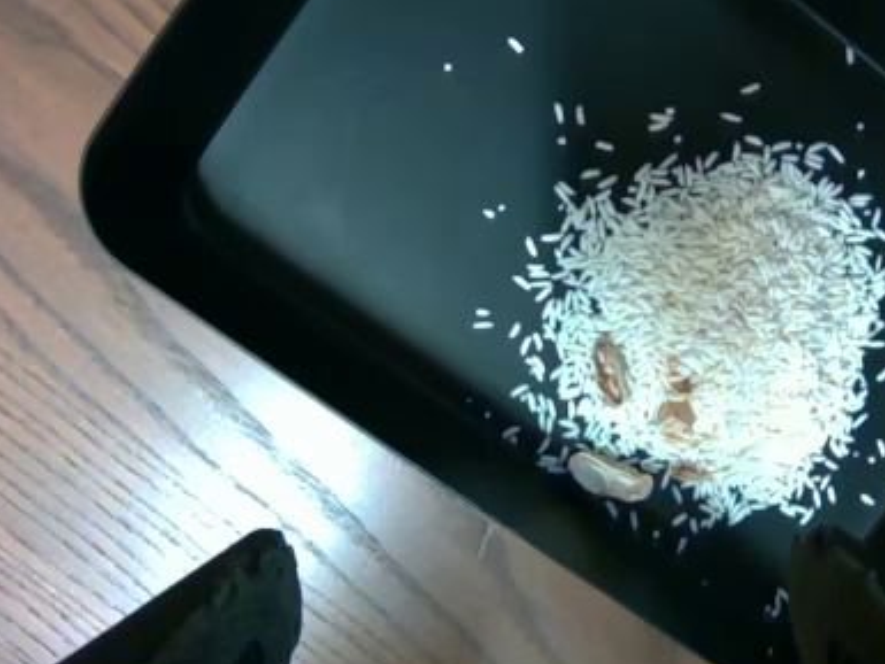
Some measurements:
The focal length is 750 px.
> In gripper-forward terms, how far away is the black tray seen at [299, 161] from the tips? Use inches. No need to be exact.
6
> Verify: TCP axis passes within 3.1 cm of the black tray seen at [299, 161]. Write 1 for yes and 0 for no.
0
